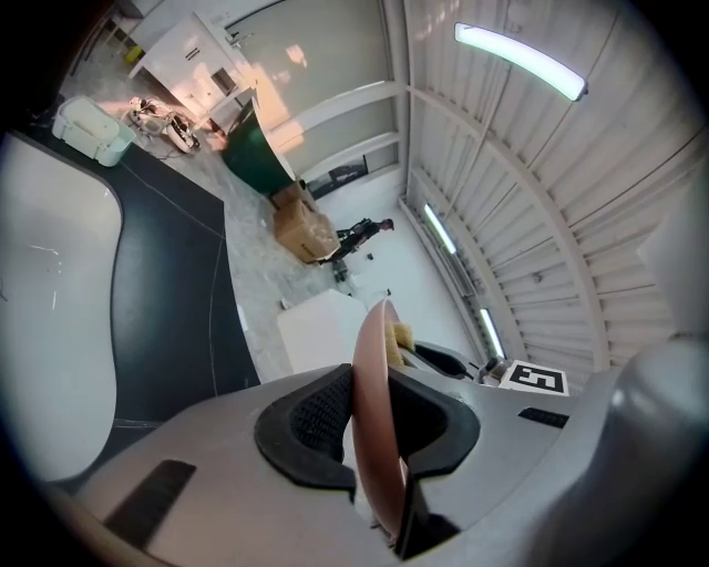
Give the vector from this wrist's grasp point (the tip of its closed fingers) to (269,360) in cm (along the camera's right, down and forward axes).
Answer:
(-67.3, 52.5, 98.1)

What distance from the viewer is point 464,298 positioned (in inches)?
154.04

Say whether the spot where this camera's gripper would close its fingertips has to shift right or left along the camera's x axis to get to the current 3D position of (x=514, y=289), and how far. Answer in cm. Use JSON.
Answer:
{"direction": "right", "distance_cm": 251.3}

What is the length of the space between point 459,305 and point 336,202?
384.2cm

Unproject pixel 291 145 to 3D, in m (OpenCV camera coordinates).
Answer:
(-1.084, -2.180, 2.141)

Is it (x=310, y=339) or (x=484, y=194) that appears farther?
(x=484, y=194)

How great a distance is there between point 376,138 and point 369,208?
1.919m

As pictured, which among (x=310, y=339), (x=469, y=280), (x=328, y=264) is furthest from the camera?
(x=328, y=264)

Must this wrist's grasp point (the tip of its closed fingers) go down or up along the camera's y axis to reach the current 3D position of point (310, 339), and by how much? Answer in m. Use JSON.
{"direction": "down", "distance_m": 0.419}

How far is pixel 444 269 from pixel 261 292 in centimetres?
391.3

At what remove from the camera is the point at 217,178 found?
48.03 inches

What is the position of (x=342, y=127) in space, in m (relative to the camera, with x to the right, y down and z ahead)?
(-0.283, -2.552, 2.197)

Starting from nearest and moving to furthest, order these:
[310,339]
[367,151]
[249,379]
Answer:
[249,379], [310,339], [367,151]

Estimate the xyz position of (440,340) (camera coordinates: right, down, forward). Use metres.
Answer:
(2.060, 1.501, 3.965)

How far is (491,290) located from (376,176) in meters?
3.328

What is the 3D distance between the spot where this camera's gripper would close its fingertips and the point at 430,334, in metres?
4.507

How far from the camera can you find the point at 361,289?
446.2 centimetres

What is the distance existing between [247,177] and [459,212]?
11.366 feet

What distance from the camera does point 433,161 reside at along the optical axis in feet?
8.690

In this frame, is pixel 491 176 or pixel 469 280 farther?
pixel 469 280

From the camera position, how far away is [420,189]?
12.265ft

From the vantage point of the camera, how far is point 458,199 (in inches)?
104.04

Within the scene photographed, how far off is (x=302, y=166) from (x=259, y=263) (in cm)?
220.3

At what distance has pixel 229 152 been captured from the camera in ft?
4.327

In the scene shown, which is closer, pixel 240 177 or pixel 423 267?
pixel 240 177

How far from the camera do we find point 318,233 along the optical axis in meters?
2.242

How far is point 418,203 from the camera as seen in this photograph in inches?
166.76
